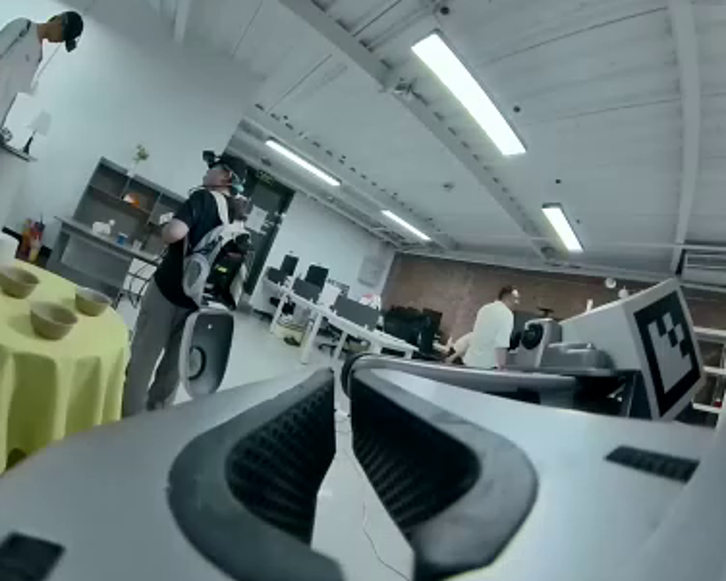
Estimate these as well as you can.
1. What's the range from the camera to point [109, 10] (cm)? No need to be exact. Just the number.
130
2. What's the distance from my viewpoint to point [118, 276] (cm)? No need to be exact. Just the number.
203
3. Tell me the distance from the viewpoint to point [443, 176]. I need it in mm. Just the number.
3436
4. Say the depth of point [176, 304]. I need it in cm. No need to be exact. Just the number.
117
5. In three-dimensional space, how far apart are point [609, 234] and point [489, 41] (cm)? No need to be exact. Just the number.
323
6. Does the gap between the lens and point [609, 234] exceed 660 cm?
No
